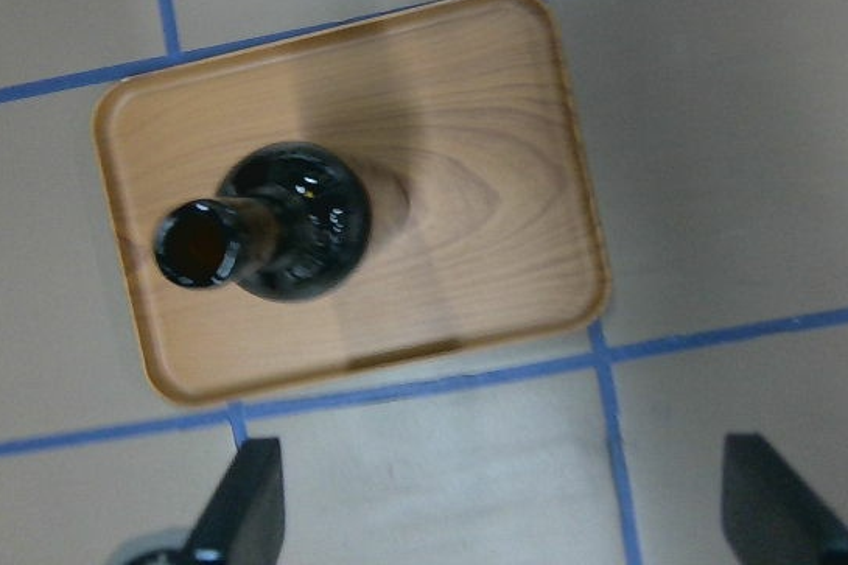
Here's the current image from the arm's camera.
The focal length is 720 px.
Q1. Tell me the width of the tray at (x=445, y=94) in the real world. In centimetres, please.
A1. 22.2 centimetres

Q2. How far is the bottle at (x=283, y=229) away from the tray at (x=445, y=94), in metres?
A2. 0.222 metres

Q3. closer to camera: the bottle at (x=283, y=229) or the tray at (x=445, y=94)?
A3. The bottle

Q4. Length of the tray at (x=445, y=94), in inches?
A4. 12.4 inches

